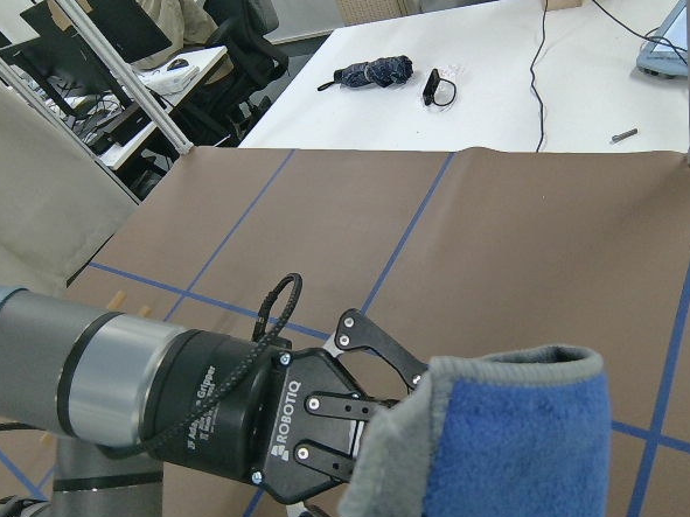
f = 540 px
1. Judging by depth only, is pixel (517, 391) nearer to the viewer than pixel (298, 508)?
yes
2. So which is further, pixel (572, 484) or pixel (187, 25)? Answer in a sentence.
Comparing pixel (572, 484) with pixel (187, 25), the object at greater depth is pixel (187, 25).
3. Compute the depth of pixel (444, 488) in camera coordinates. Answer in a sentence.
From the lens, pixel (444, 488) is about 6in away.
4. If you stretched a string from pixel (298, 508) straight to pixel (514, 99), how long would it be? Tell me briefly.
Straight-line distance, pixel (298, 508) to pixel (514, 99): 41in.
